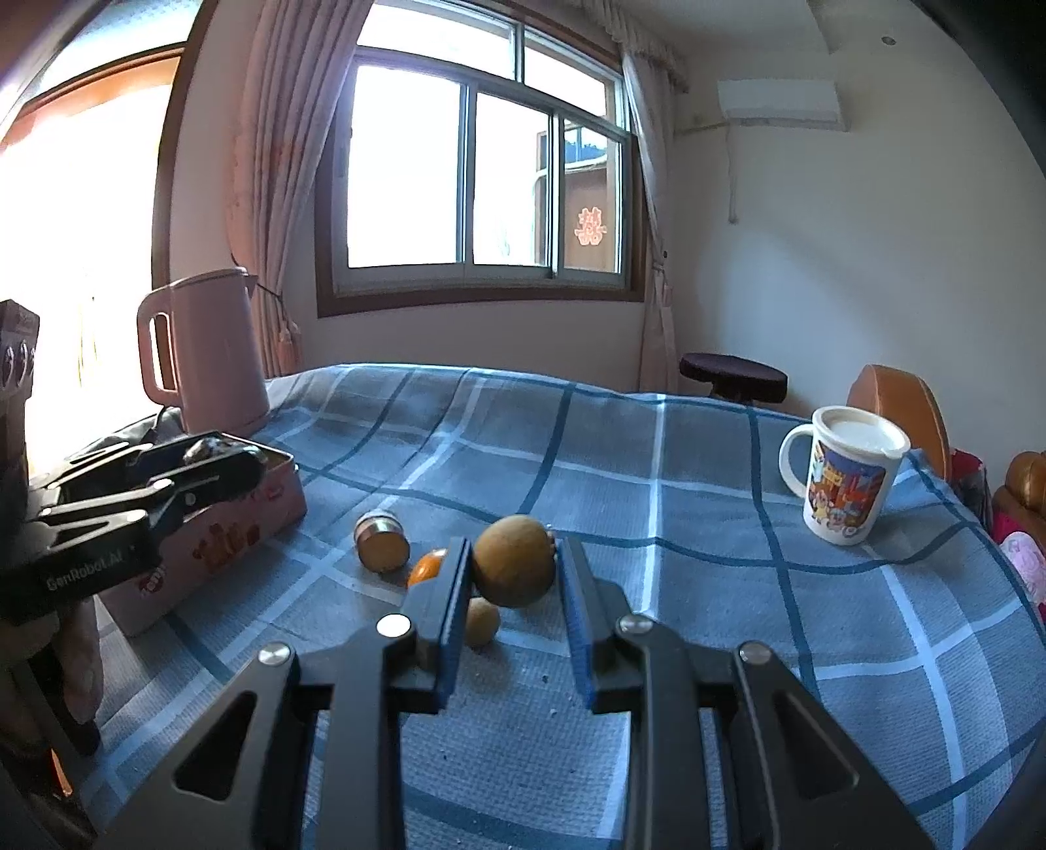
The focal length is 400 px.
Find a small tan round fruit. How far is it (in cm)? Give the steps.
Position in the image: (514, 559)
Edge pixels: (512, 515), (515, 607)
Size in pixels = √((515 − 512)² + (607 − 515)²) = 92 px
Real size ≈ 2.7 cm
Depth = focal length × real size ÷ size in pixels = 400 × 2.7 ÷ 92 = 11.7 cm
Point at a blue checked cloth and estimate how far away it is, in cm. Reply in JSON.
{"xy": [426, 438], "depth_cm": 42.6}
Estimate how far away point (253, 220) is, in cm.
80.8
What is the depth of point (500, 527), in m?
0.115
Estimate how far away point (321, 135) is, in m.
0.815
